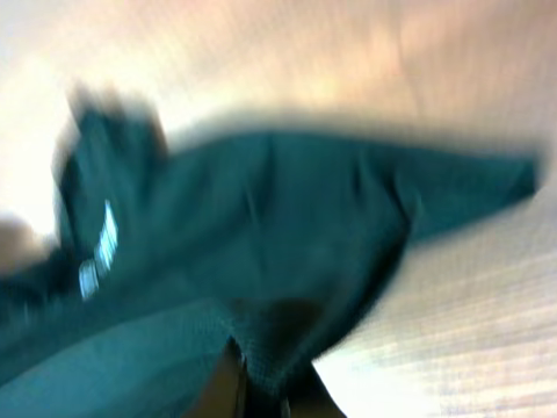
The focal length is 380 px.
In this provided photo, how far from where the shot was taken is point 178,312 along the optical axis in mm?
371

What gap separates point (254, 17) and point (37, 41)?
1.240 feet

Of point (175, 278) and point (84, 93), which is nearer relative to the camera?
point (175, 278)

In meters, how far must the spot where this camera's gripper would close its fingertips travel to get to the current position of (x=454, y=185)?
0.227

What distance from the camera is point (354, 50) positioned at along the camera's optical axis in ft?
1.089

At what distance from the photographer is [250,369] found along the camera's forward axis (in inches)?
2.78

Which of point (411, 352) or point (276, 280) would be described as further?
point (276, 280)

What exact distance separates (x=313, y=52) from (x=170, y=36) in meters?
0.192

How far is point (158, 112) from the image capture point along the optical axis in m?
0.437

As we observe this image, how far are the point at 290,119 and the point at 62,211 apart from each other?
33.7cm

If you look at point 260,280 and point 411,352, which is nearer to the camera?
point 411,352

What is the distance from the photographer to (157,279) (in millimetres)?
395

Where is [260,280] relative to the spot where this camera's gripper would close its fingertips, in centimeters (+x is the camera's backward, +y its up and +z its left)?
(-24.8, -3.0, 1.4)

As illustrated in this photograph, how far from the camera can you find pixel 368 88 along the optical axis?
32.3cm

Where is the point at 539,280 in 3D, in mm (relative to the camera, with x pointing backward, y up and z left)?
(-257, -48, -176)

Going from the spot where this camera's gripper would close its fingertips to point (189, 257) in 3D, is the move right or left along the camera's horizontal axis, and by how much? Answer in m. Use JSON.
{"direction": "left", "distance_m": 0.088}

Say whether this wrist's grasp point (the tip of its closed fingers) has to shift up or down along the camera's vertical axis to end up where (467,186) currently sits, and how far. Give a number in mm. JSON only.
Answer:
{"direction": "up", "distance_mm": 51}

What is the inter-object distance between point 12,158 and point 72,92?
0.547ft

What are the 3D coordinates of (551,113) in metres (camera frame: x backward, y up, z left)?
(-0.262, 0.066, -0.188)

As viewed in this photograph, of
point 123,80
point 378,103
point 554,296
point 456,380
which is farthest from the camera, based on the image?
point 123,80

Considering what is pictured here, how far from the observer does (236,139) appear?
1.226ft

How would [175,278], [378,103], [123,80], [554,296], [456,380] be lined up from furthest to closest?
[123,80] > [175,278] > [378,103] > [456,380] > [554,296]

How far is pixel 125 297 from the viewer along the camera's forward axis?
0.407m

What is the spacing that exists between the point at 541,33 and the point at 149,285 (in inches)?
15.97

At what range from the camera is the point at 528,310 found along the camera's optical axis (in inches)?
10.17

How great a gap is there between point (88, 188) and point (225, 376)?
460 mm

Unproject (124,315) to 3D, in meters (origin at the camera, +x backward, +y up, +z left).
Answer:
(-0.399, -0.114, 0.165)
